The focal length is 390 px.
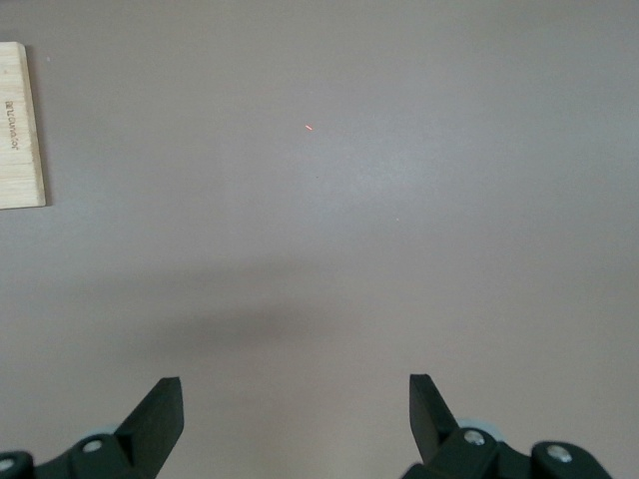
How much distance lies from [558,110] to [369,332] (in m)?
0.449

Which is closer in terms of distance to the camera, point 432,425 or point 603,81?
point 432,425

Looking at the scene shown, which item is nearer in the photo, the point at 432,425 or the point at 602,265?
the point at 432,425

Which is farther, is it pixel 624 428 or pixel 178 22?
pixel 624 428

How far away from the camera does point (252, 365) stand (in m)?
0.616

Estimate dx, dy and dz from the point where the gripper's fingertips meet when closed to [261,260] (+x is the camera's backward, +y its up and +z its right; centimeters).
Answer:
(-43.7, 2.9, -8.3)

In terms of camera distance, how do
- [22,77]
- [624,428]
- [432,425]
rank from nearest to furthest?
[432,425], [22,77], [624,428]

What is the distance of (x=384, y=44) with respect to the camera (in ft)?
1.881

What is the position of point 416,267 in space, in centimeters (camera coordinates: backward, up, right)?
(-60.4, -4.2, 14.9)

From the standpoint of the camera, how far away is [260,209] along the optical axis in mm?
594

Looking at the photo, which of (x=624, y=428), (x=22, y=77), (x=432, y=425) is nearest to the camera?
(x=432, y=425)

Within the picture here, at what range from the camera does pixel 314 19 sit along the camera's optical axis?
56.9 centimetres

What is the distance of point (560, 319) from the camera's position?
24.20 inches

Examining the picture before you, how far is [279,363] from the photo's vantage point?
61.6 cm

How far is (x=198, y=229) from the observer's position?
0.596 meters

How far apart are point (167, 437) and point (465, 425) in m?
0.618

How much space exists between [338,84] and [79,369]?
0.607m

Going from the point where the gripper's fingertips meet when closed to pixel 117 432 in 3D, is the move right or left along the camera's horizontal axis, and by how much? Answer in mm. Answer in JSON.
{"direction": "left", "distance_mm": 50}

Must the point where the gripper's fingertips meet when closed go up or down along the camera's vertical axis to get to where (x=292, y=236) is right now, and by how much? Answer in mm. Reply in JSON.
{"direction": "up", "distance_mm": 68}

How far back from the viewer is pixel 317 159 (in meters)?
0.588

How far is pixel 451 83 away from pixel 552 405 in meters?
0.543

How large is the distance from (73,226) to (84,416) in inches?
12.20

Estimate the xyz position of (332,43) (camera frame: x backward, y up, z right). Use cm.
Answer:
(-57.3, 29.5, 1.7)

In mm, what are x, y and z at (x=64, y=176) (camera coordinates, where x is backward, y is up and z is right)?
(-587, 100, -394)

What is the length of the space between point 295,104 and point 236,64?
105 millimetres

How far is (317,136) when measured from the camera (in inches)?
23.02

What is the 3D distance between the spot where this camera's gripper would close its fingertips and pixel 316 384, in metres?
0.488
